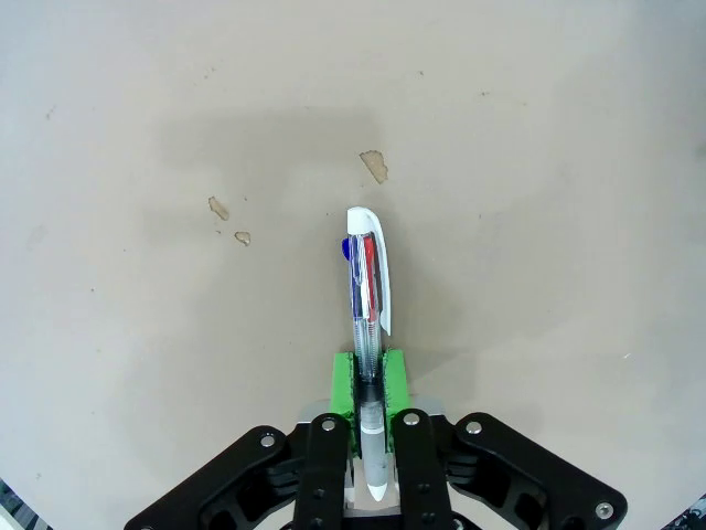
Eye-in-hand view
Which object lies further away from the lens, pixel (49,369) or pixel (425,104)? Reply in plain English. Of pixel (49,369) and pixel (425,104), the one sitting further away is pixel (49,369).
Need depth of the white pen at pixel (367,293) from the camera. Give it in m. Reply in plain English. Looking through the camera, the white pen at pixel (367,293) is about 0.136 metres away.
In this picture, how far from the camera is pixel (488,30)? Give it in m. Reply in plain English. Looking through the camera, pixel (488,30) is about 0.119 metres away.
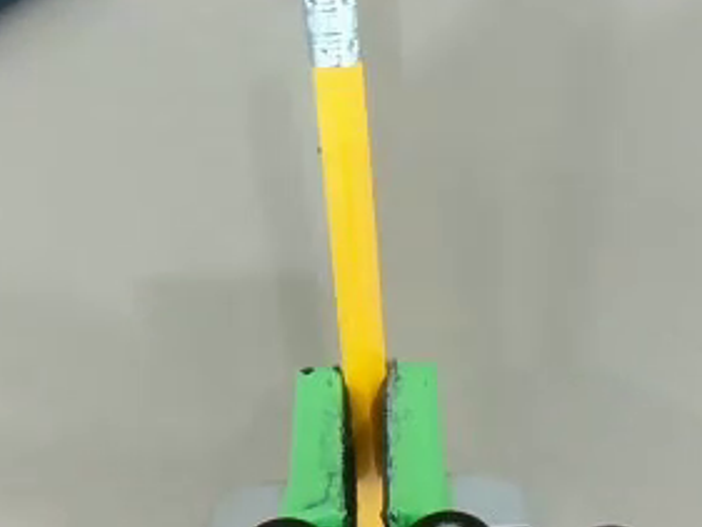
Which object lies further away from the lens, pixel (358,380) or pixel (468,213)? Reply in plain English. Of pixel (358,380) and pixel (468,213), the one sitting further away is pixel (468,213).
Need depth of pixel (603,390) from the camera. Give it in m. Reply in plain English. Looking through the camera, pixel (603,390) is about 0.182 metres away.
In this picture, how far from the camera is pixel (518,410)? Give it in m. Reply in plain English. Looking through the camera, pixel (518,410) is about 0.185 metres away.
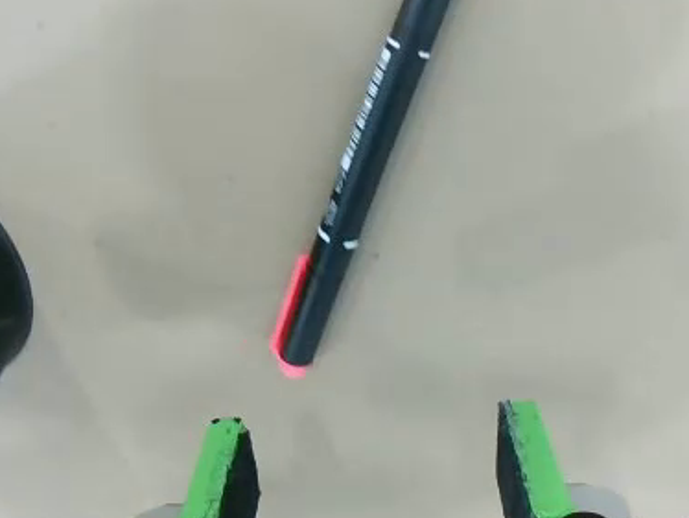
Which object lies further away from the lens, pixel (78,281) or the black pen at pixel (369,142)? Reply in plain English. Of pixel (78,281) and the black pen at pixel (369,142), the one sitting further away is pixel (78,281).
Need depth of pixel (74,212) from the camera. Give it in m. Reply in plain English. Looking through the camera, pixel (74,212) is about 0.177 metres away.
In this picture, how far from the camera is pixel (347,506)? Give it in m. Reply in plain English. Looking through the camera, pixel (347,506) is about 0.236 metres away.
